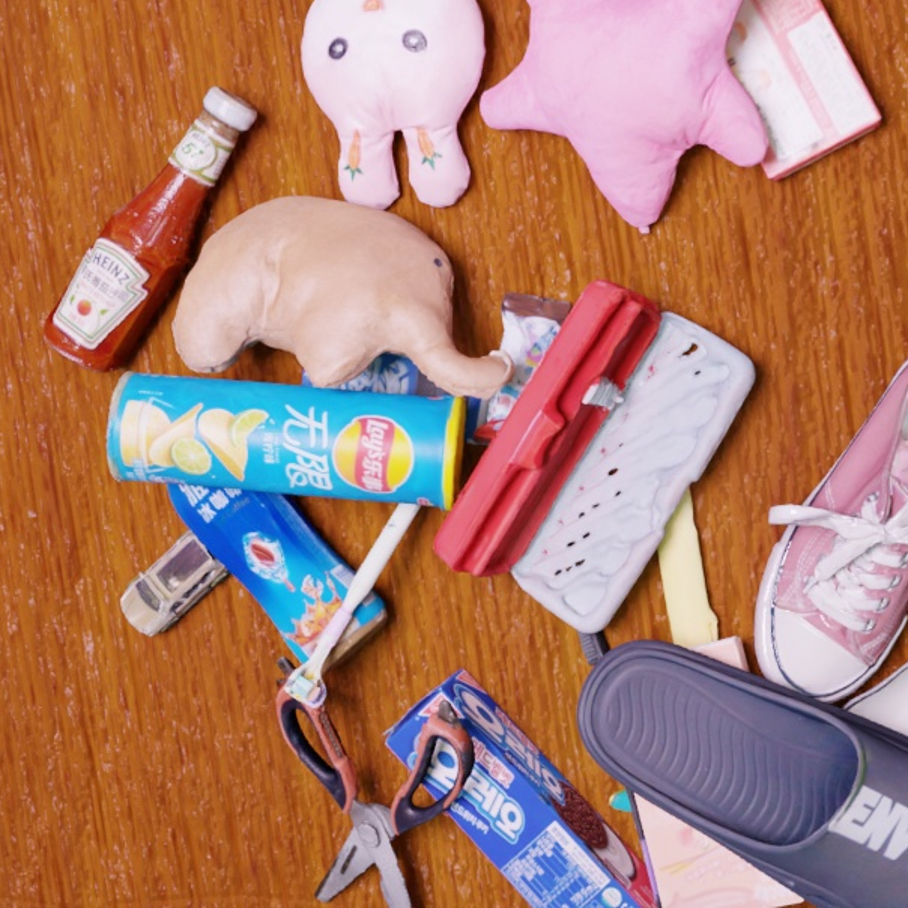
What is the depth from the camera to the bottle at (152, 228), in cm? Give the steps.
Opposite edges: (240, 99), (70, 361)
Actual span parallel to the image plane ≈ 20.7 cm
Span in pixels = √((240 − 70)² + (361 − 99)²) = 312 px
Focal length ≈ 1380 px
Distance from the camera = focal length × actual span ÷ span in pixels = 1380 × 20.7 ÷ 312 = 91.6 cm
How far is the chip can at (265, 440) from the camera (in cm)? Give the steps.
Opposite edges: (107, 424), (461, 453)
Actual span parallel to the image plane ≈ 22.0 cm
Span in pixels = √((461 − 107)² + (453 − 424)²) = 355 px
Distance from the camera = focal length × actual span ÷ span in pixels = 1380 × 22.0 ÷ 355 = 85.5 cm
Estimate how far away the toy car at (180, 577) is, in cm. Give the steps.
Opposite edges: (129, 623), (208, 552)
Actual span parallel to the image plane ≈ 7.2 cm
Span in pixels = √((208 − 129)² + (623 − 552)²) = 106 px
Distance from the camera = focal length × actual span ÷ span in pixels = 1380 × 7.2 ÷ 106 = 93.7 cm
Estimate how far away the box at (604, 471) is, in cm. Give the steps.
Opposite edges: (680, 315), (521, 587)
Actual span parallel to the image plane ≈ 19.0 cm
Span in pixels = √((680 − 521)² + (587 − 315)²) = 315 px
Distance from the camera = focal length × actual span ÷ span in pixels = 1380 × 19.0 ÷ 315 = 83.2 cm
